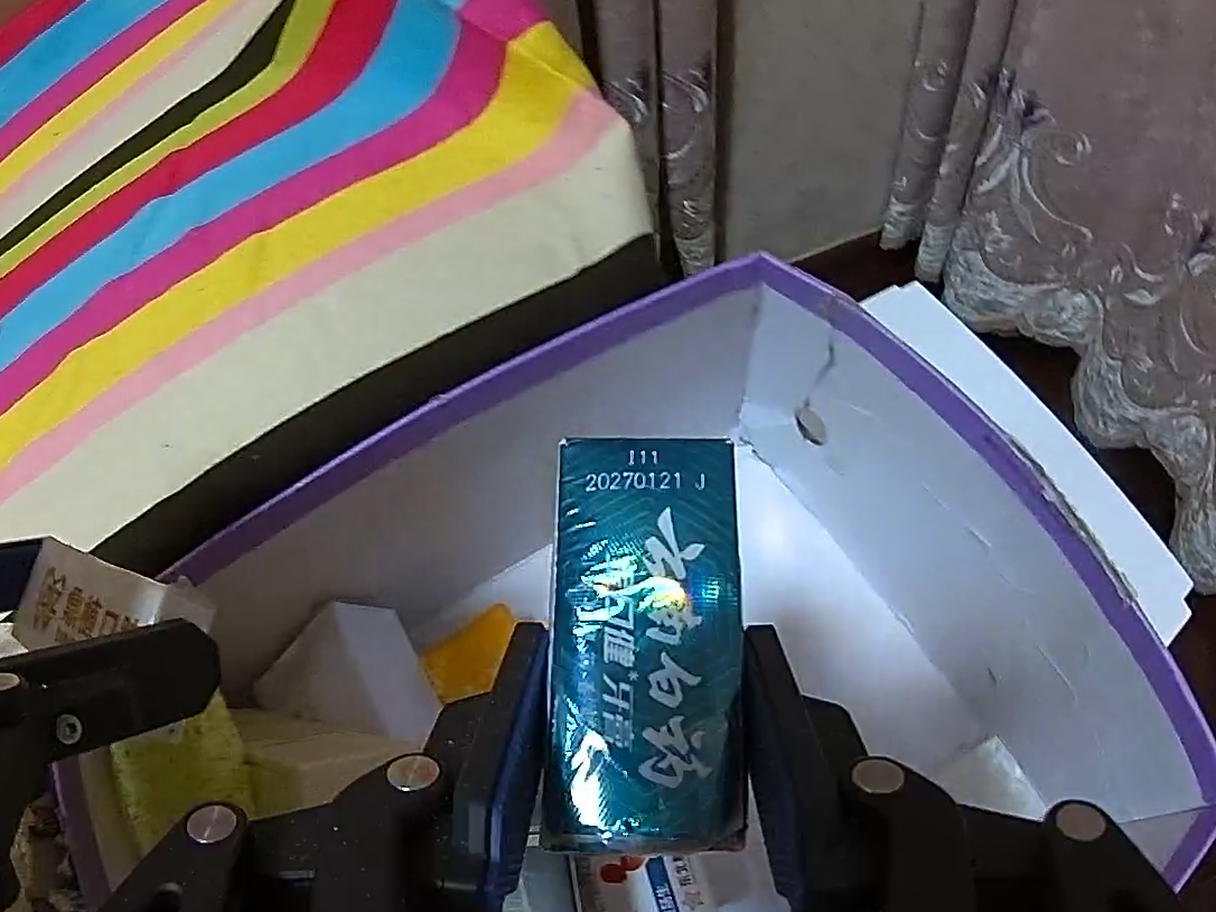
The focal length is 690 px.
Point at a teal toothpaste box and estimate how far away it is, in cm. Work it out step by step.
Pixel: (647, 641)
Edge pixels: (552, 646), (744, 646)
Apparent size = 744 - 552 = 192 px
True size ≈ 2.9 cm
Depth = focal length · true size / apparent size = 690 · 2.9 / 192 = 10.4 cm
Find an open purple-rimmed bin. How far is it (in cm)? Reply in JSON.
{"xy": [1107, 589], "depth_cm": 16.4}
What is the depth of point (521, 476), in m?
0.252
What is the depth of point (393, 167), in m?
0.294
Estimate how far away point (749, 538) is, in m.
0.298
